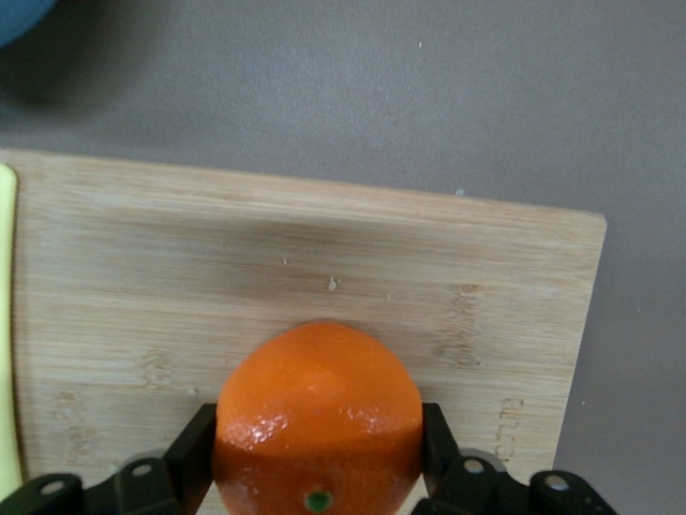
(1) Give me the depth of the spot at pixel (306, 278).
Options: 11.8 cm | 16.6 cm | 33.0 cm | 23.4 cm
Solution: 16.6 cm
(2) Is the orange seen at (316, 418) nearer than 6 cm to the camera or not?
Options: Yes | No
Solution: No
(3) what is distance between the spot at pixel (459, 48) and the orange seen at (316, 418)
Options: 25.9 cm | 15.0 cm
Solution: 15.0 cm
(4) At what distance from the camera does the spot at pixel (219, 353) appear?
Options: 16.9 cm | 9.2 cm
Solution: 16.9 cm
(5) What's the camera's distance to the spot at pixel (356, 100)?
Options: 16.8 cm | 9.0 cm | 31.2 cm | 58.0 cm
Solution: 16.8 cm
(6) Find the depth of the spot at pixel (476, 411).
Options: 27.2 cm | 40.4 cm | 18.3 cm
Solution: 18.3 cm
